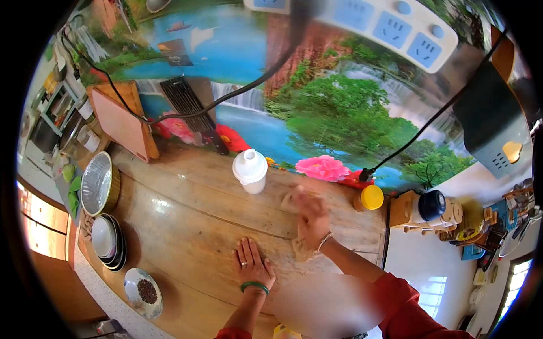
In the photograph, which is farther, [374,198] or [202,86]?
[374,198]

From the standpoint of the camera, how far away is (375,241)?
1.587 feet

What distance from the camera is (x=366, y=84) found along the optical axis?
0.21 m

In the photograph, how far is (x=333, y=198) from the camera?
0.54m

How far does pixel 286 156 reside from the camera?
18.90 inches

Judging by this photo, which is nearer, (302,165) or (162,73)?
(162,73)

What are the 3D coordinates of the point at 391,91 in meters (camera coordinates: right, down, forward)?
(0.163, -0.116, 0.204)

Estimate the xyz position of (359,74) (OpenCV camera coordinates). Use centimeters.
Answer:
(10.8, -13.2, 19.8)

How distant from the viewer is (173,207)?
48.5 centimetres

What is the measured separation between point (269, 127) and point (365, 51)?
25.9 centimetres

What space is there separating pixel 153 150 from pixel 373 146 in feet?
2.10

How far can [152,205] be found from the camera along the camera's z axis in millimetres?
479

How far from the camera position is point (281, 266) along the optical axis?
44.0 cm

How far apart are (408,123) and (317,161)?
0.26 m

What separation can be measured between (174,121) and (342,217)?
614 millimetres

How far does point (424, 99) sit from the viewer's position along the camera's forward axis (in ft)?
0.62

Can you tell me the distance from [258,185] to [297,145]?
0.17 metres

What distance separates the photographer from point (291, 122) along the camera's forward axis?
34.1 centimetres

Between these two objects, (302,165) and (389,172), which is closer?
(389,172)

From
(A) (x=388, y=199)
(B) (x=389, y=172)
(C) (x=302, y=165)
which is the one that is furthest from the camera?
(A) (x=388, y=199)

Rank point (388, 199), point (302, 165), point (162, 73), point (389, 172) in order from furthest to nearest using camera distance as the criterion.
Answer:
point (388, 199) → point (302, 165) → point (389, 172) → point (162, 73)

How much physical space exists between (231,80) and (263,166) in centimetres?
20.7

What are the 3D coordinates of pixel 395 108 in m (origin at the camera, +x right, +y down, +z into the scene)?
(0.185, -0.098, 0.227)
